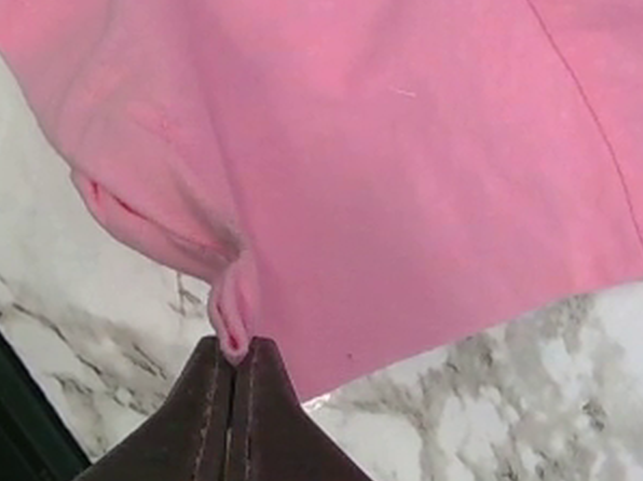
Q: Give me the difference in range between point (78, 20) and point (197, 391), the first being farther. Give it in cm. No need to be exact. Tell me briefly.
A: Around 11 centimeters, I think.
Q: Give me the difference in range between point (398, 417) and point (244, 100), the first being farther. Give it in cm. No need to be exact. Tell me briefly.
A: Around 5 centimeters, I think.
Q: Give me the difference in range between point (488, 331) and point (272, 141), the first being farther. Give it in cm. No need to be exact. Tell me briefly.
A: Around 4 centimeters, I think.
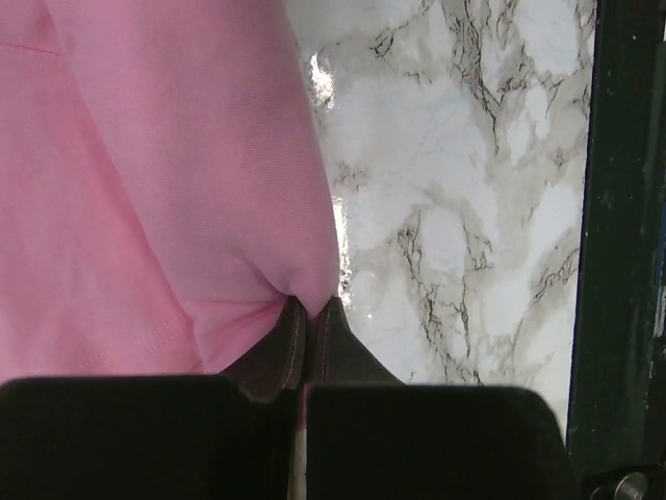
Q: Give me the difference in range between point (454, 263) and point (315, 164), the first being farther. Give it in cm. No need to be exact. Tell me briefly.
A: Around 8 centimeters, I think.
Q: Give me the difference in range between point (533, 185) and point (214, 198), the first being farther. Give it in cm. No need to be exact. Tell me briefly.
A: Around 9 centimeters, I think.
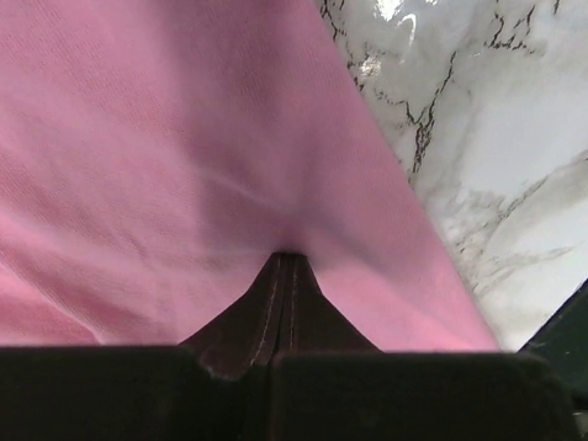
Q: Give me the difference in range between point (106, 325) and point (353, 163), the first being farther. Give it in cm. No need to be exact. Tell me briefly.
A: Around 4 centimeters, I think.
